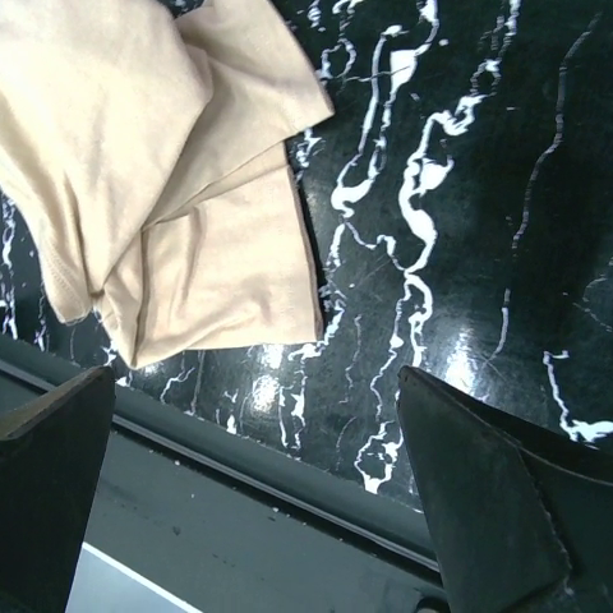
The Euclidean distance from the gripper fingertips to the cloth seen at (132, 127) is 20.5 centimetres.
